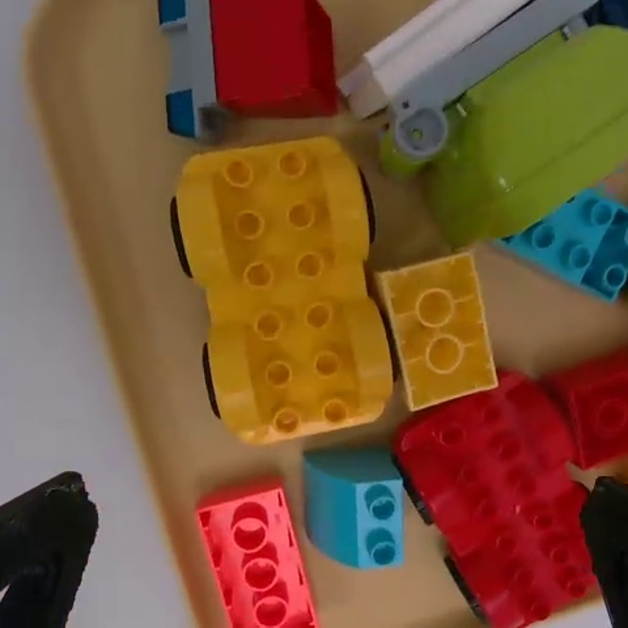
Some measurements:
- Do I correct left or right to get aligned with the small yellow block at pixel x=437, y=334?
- Hmm, right.
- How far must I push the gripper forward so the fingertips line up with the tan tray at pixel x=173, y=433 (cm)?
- About 7.9 cm, forward only.
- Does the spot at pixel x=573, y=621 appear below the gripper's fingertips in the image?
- Yes.
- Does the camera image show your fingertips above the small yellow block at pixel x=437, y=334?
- No.
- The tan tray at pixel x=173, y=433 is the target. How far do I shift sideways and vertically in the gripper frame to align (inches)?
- Aligning the claw with the tan tray at pixel x=173, y=433 in gripper coordinates takes 2.3 in left and 1.9 in down.
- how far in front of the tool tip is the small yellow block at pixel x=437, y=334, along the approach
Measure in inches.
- 3.2 in.
